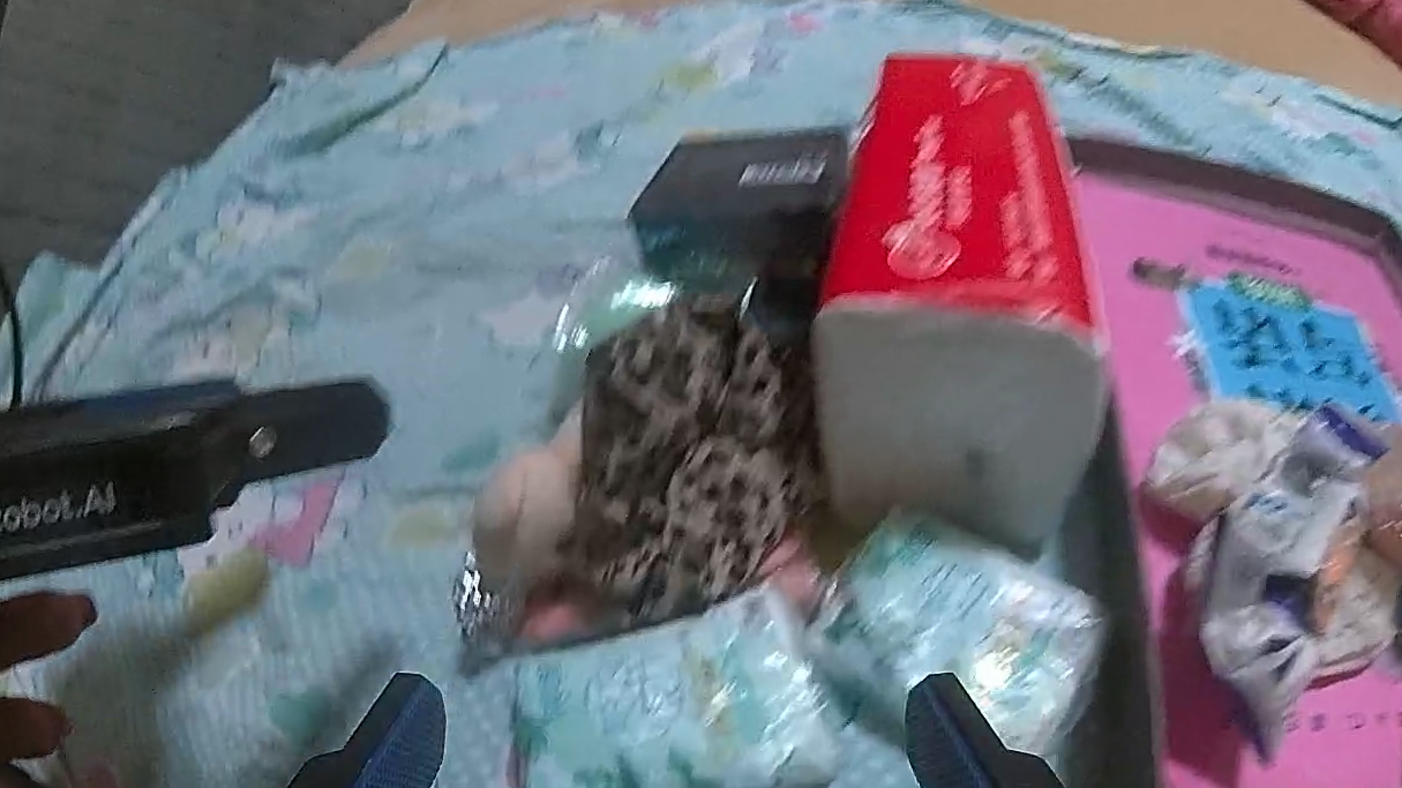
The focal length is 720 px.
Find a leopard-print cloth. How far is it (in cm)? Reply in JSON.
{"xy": [697, 470], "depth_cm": 18.4}
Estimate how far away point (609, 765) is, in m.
0.158
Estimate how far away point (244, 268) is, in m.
0.395
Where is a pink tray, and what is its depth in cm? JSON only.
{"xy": [1171, 225], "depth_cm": 26.2}
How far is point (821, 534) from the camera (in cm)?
22.1
